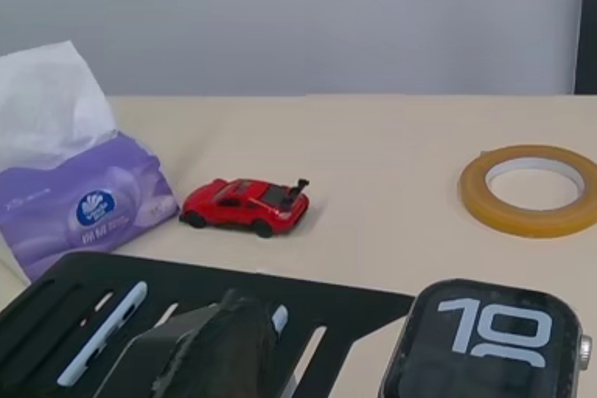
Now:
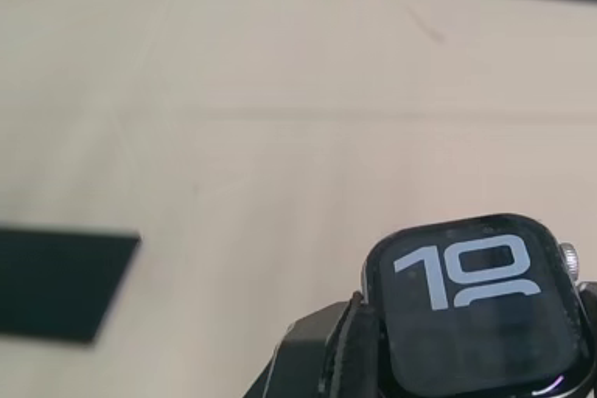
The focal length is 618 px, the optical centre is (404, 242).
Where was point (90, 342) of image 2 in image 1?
out of view
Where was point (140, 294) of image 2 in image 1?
out of view
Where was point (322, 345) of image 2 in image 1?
on the gripper
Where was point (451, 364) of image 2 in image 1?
on the gripper
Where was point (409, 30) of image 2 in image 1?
out of view
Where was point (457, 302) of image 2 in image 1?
moved
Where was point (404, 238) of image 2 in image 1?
on the gripper
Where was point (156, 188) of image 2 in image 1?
out of view
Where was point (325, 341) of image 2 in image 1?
on the gripper
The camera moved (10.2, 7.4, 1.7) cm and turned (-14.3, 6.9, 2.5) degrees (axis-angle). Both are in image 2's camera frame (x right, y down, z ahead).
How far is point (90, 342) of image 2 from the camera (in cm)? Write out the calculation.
Same point in image 1: out of view, so can't triangulate
Depth by eye: about 23.3 cm
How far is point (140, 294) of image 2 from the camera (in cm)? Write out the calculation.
Same point in image 1: out of view, so can't triangulate
Depth by eye: about 24.8 cm
